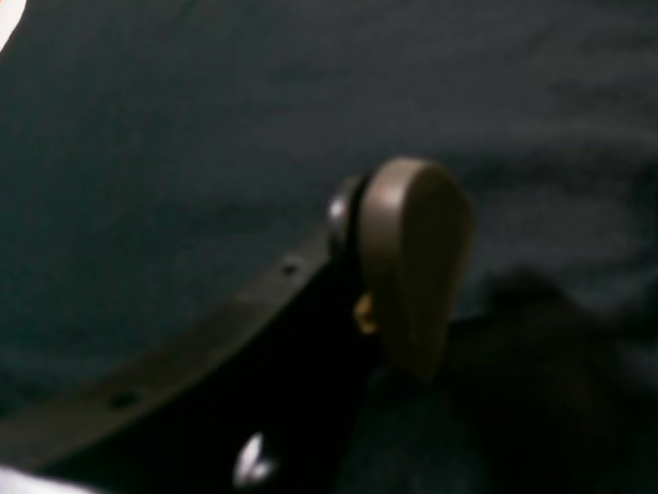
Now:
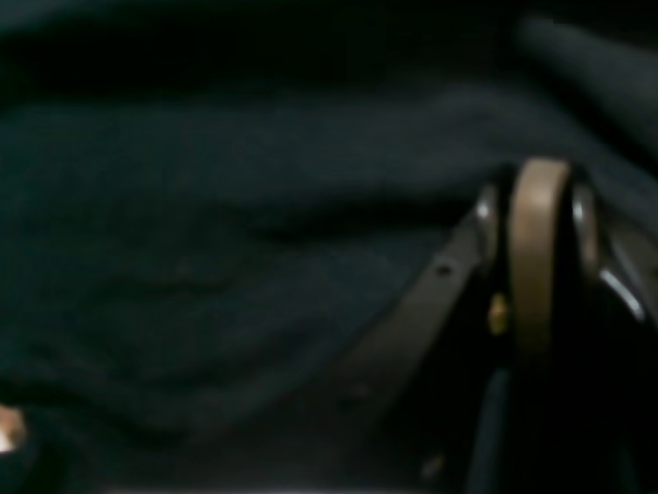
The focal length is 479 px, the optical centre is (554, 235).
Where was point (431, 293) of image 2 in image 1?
on the gripper
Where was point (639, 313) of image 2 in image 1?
on the gripper
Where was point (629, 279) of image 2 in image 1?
on the gripper
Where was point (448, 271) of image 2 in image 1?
on the gripper
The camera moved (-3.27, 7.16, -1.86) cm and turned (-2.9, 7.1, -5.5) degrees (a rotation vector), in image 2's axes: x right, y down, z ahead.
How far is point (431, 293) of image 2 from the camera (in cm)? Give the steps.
Same point in image 1: it moves with the camera, so can't triangulate
Depth ≈ 7.6 cm
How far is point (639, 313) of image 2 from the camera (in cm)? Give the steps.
Same point in image 1: it moves with the camera, so can't triangulate
Depth ≈ 7.2 cm
